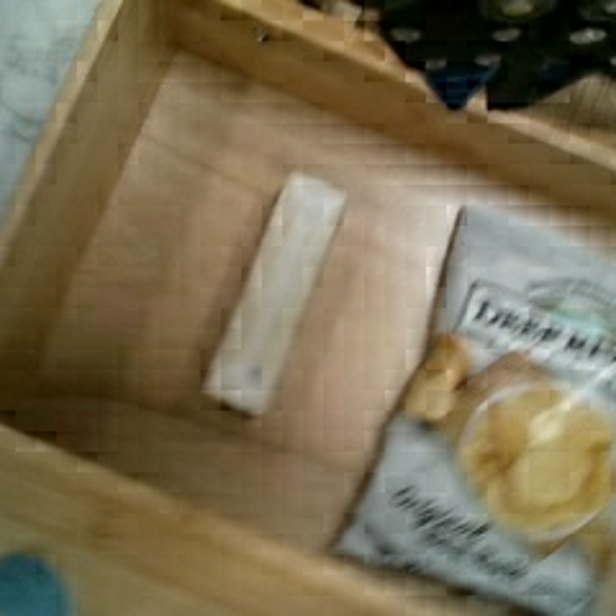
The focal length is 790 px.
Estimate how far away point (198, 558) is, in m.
0.298
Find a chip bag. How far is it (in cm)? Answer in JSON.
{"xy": [540, 424], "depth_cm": 36.1}
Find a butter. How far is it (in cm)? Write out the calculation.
Location: (275, 293)
Endpoints: (229, 407), (320, 181)
Size in the image = √((320 - 229)² + (407 - 181)²) = 244 px
Actual size ≈ 11.7 cm
Depth = focal length × actual size / size in the image = 790 × 11.7 / 244 = 37.9 cm
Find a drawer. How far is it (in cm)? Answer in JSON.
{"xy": [91, 232], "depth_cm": 40.9}
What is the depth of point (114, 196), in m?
0.415
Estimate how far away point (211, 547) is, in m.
0.298
